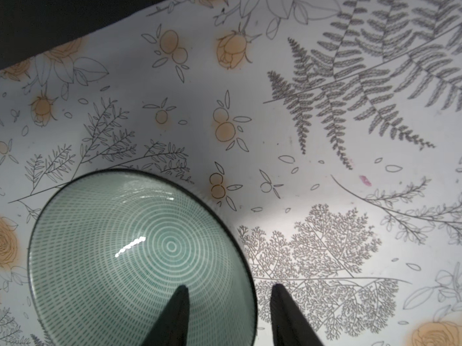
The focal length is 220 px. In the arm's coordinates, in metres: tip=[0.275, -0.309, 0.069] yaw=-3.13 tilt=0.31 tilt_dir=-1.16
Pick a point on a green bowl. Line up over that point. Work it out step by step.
Green bowl: at (127, 246)
Going straight down, the gripper lands at: (237, 234)
Error right in the image ≈ -0.071 m
Error up in the image ≈ -0.006 m
Image right, in the arm's axes = (cos(yaw), sin(yaw)) = (cos(-3.13), sin(-3.13)) = (-1.000, -0.012)
Image up, in the arm's axes = (-sin(yaw), cos(yaw)) = (0.012, -1.000)
Move = error right · image right + error up · image up = -0.071 · (-1.000, -0.012) + (-0.006) · (0.012, -1.000) = (0.071, 0.007) m
New position = tip + move = (0.275, -0.309) + (0.071, 0.007) = (0.346, -0.302) m
Length of the move = √(0.071² + 0.007²) = 0.071 m
Lined up already (within 0.02 m)? 0.071 ≥ 0.02, so no
